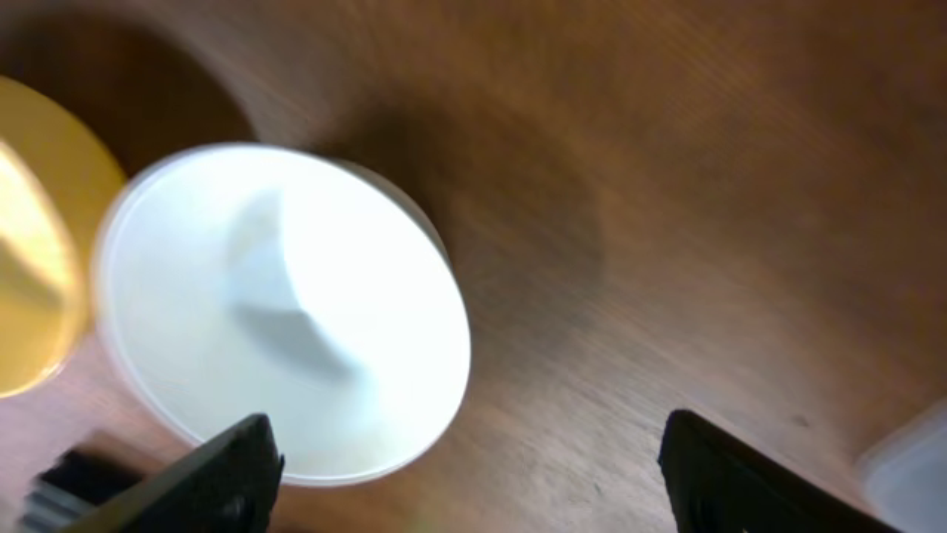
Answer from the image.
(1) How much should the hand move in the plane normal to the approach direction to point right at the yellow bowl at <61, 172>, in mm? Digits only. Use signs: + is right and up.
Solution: (-130, 33)
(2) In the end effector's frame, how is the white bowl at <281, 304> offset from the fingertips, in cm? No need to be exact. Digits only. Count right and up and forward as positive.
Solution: (-8, -3, 11)
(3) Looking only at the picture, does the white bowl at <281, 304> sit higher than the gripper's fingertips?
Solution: yes
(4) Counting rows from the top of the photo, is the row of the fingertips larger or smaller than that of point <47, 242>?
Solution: larger
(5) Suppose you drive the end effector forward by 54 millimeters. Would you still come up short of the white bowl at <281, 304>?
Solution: yes
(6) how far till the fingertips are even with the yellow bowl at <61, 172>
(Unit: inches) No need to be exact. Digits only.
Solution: 3
